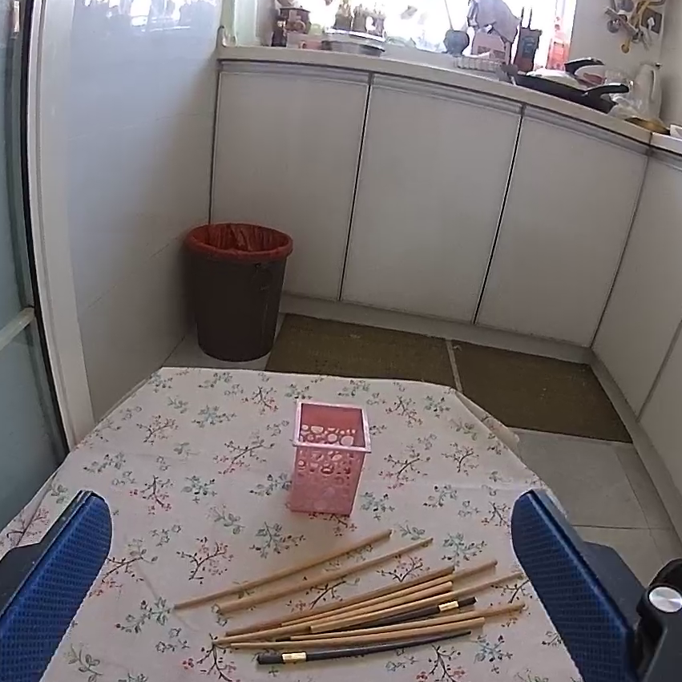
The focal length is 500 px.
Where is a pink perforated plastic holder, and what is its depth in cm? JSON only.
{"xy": [334, 478], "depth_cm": 49.2}
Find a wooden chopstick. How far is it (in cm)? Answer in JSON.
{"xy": [383, 535], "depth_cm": 49.7}
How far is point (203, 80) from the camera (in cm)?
104.2
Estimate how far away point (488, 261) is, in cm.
128.8
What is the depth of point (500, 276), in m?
1.304
